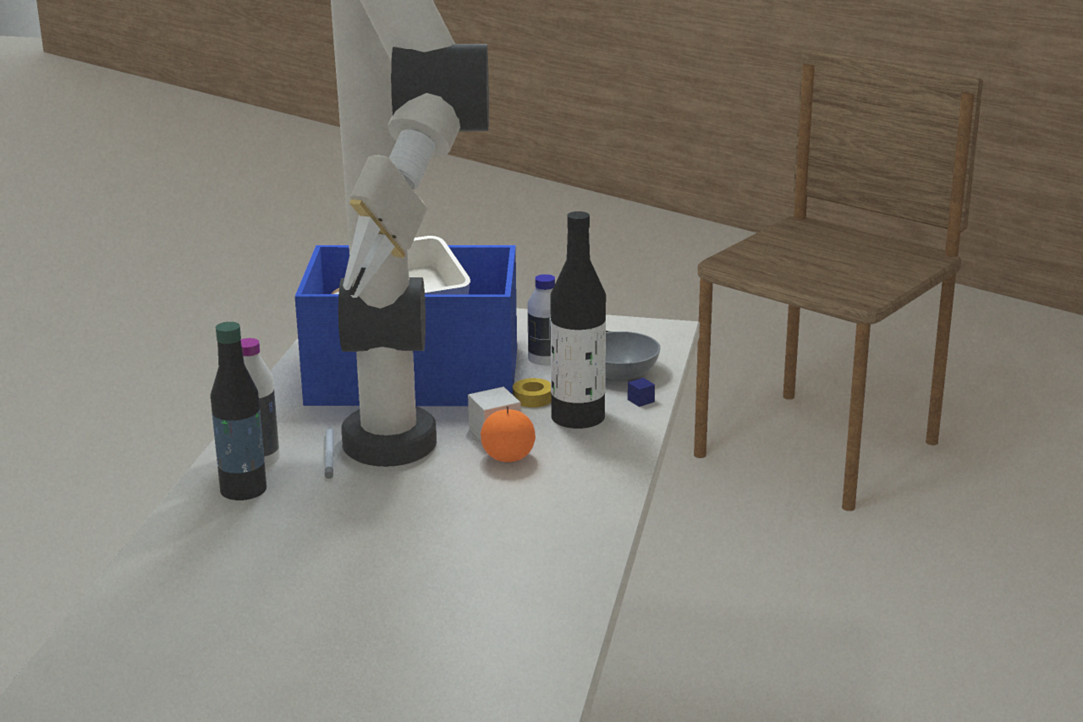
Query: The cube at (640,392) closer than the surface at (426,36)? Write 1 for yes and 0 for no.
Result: 0
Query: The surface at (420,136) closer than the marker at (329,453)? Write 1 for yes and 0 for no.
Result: 1
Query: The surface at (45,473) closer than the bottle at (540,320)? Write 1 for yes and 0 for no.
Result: 0
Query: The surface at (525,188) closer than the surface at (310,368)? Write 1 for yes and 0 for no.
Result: 0
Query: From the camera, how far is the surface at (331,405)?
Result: ~2.34 meters
